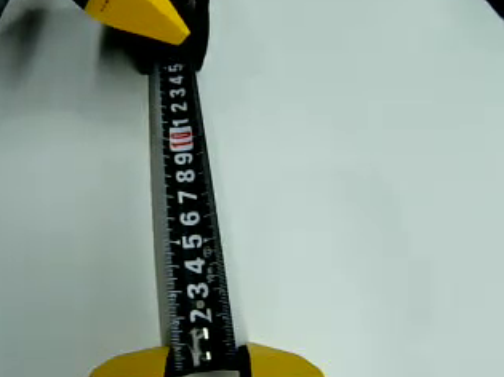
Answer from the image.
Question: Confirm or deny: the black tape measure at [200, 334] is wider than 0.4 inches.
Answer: Yes.

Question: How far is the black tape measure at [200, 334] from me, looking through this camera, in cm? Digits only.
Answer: 10.9

